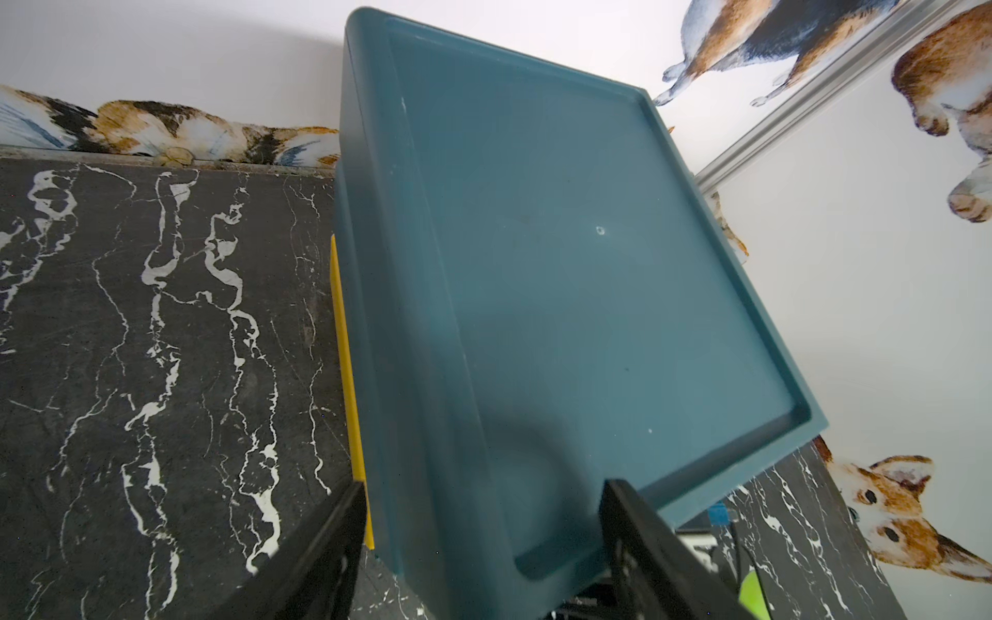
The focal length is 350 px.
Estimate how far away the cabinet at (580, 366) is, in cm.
14.8
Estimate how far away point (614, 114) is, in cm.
19.8
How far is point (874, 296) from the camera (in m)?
0.505
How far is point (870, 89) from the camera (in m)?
0.485
